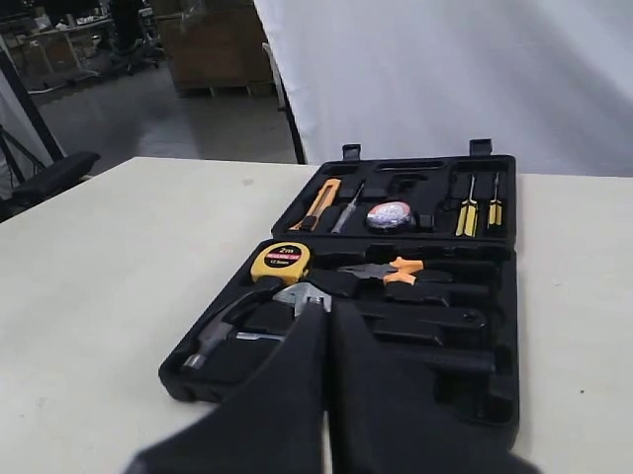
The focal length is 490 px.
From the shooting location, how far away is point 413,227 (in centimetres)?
54.6

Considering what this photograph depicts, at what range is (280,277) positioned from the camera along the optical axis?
1.633 ft

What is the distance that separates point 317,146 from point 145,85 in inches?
199.54

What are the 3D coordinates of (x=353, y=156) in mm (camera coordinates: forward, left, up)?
(748, -58, 93)

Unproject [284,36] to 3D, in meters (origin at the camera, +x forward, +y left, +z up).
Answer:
(1.197, 0.077, 0.443)

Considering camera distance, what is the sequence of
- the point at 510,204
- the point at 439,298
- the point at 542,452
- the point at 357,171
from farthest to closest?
the point at 357,171, the point at 510,204, the point at 439,298, the point at 542,452

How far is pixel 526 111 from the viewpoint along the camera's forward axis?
1031 millimetres

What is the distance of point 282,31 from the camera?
1193 millimetres

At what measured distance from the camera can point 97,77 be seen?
6306mm

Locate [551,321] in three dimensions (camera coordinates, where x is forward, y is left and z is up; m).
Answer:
(0.416, -0.199, -0.089)

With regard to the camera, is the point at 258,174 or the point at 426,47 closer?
the point at 258,174

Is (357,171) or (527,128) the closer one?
(357,171)

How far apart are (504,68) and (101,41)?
6277 mm

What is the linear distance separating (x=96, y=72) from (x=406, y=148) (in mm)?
6038

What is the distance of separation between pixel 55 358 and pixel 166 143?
350.8 cm

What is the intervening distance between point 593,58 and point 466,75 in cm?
23.5

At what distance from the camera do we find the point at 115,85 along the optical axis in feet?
19.712

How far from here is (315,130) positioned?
4.245ft

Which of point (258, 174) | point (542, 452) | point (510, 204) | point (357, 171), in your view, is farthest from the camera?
point (258, 174)

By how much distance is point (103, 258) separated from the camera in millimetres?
662

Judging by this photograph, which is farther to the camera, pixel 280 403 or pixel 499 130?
pixel 499 130

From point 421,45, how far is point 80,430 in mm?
948

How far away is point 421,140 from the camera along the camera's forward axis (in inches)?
45.57
